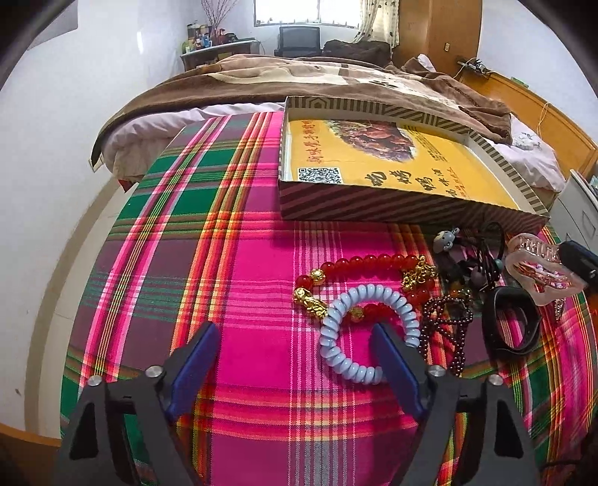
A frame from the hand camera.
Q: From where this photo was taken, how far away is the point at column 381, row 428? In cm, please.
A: It's roughly 8.8 cm from the lens.
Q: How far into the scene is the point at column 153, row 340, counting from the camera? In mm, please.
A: About 113 mm from the camera.
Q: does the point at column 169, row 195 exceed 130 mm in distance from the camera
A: Yep.
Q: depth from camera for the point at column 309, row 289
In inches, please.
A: I'd estimate 5.2 in.
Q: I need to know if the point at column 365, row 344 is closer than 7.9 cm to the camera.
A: Nope.
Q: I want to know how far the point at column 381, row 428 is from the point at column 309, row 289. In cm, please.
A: My estimate is 8.9 cm.
